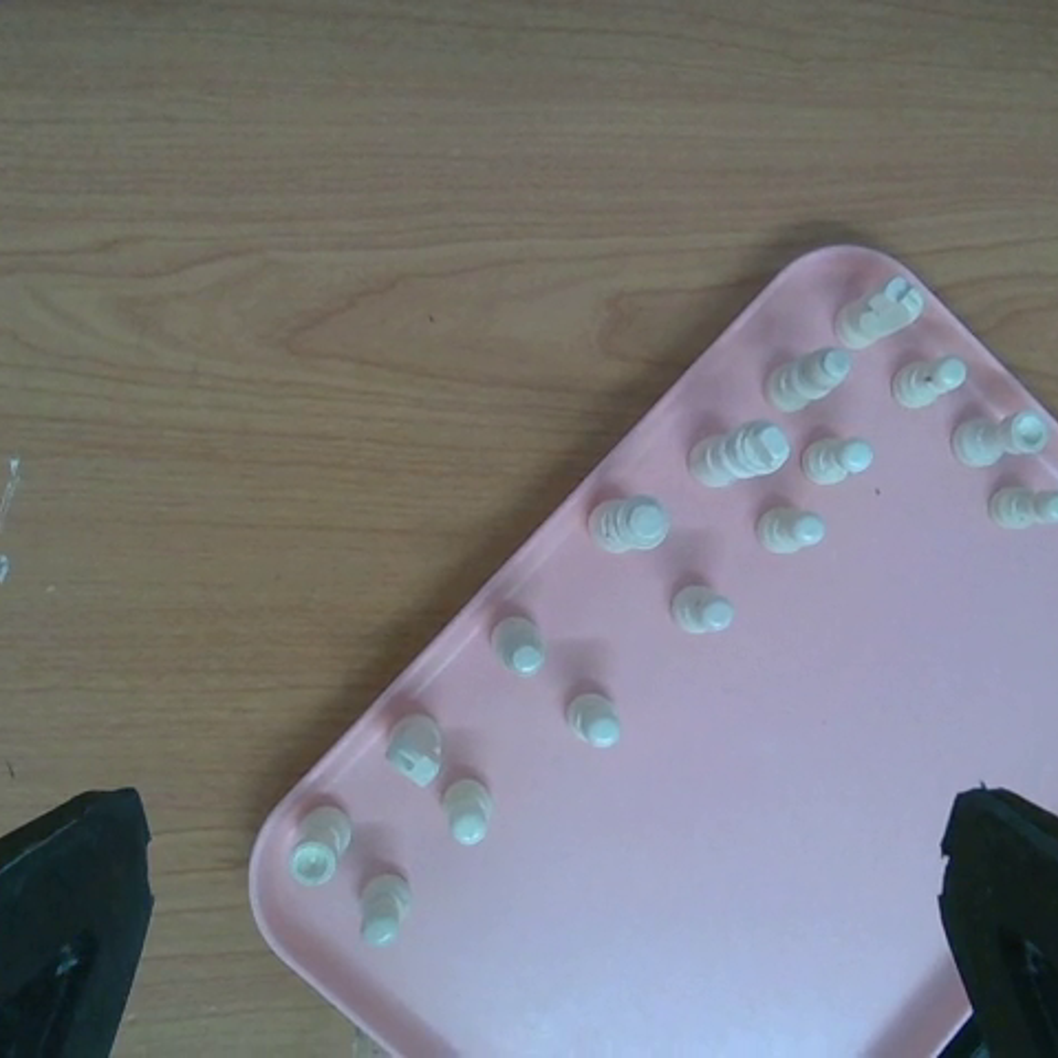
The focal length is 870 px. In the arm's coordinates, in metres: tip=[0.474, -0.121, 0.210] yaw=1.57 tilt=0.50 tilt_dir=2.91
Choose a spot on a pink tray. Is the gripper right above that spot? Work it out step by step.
Pink tray: pixel (713, 882)
Where the gripper would land: (474, 670)
Error right in the image ≈ 0.081 m
Error up in the image ≈ -0.074 m
Image right, in the arm's axes = (cos(yaw), sin(yaw)) = (cos(1.57), sin(1.57)) = (0.001, 1.000)
Image up, in the arm's axes = (-sin(yaw), cos(yaw)) = (-1.000, 0.001)
Move = error right × image right + error up × image up = 0.081 × (0.001, 1.000) + (-0.074) × (-1.000, 0.001) = (0.074, 0.081) m
Target = tip + move = (0.474, -0.121) + (0.074, 0.081) = (0.548, -0.040) m
Length of the move = √(0.074² + 0.081²) = 0.110 m
Lined up (within 0.02 m)? 0.110 ≥ 0.02, so no
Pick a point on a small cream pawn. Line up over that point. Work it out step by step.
Small cream pawn: pixel (836, 457)
Where the gripper would land: (474, 670)
Error right in the image ≈ 0.116 m
Error up in the image ≈ 0.069 m
Image right, in the arm's axes = (cos(yaw), sin(yaw)) = (cos(1.57), sin(1.57)) = (0.001, 1.000)
Image up, in the arm's axes = (-sin(yaw), cos(yaw)) = (-1.000, 0.001)
Move = error right × image right + error up × image up = 0.116 × (0.001, 1.000) + 0.069 × (-1.000, 0.001) = (-0.069, 0.116) m
Target = tip + move = (0.474, -0.121) + (-0.069, 0.116) = (0.405, -0.005) m
Length of the move = √((-0.069)² + 0.116²) = 0.135 m
Lined up to begin with (within 0.02 m)? 0.135 ≥ 0.02, so no
